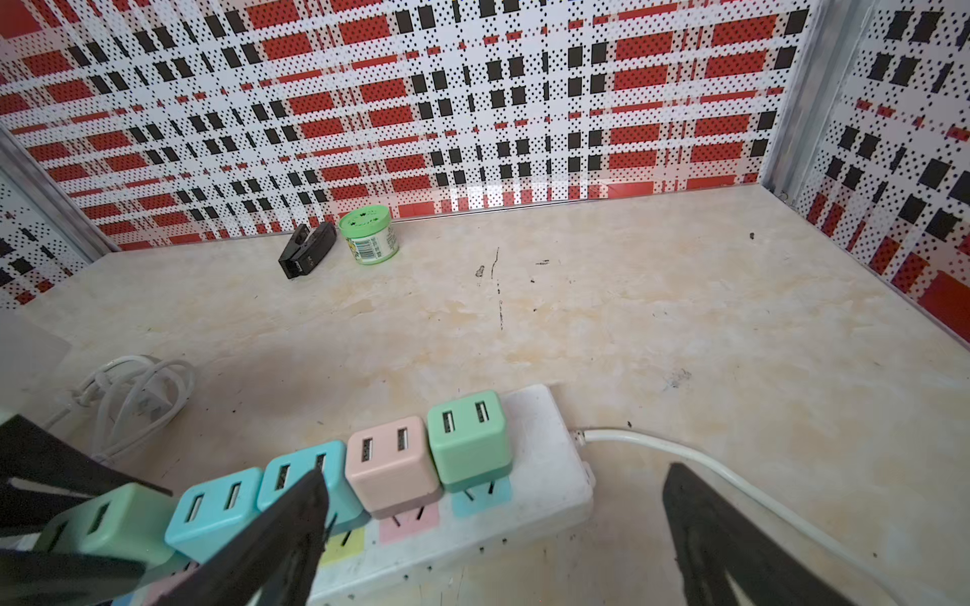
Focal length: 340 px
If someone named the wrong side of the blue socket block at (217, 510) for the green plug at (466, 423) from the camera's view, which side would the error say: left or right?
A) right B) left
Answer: B) left
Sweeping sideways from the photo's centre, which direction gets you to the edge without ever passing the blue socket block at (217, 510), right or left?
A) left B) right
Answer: B) right
